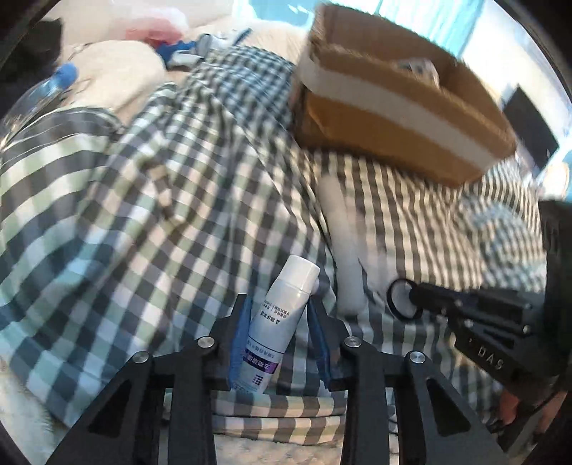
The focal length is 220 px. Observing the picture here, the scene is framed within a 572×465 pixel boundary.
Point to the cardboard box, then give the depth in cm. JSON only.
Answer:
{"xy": [400, 107], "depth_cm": 15.2}

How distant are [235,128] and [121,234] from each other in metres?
0.147

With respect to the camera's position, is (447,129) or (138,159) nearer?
(138,159)

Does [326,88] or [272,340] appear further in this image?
[326,88]

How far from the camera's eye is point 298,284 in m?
0.107

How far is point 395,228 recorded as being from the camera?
19.2cm

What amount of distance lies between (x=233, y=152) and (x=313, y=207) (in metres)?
0.084

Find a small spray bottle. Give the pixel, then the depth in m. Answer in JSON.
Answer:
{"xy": [282, 322], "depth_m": 0.103}

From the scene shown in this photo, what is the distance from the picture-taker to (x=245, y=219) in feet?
0.518

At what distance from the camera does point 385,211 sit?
199 mm

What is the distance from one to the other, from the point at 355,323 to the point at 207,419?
0.132 m

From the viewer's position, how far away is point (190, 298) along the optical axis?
5.25 inches

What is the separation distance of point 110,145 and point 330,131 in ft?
0.642

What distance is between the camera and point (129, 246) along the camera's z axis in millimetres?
92

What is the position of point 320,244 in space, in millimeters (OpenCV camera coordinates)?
(33, 1, 174)

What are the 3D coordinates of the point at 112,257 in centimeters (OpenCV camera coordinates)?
(-8.0, 0.7, 8.3)

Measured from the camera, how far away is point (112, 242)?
3.33 inches

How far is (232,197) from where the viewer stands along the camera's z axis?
161 millimetres

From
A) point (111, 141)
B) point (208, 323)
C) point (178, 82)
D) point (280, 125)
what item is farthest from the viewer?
point (178, 82)
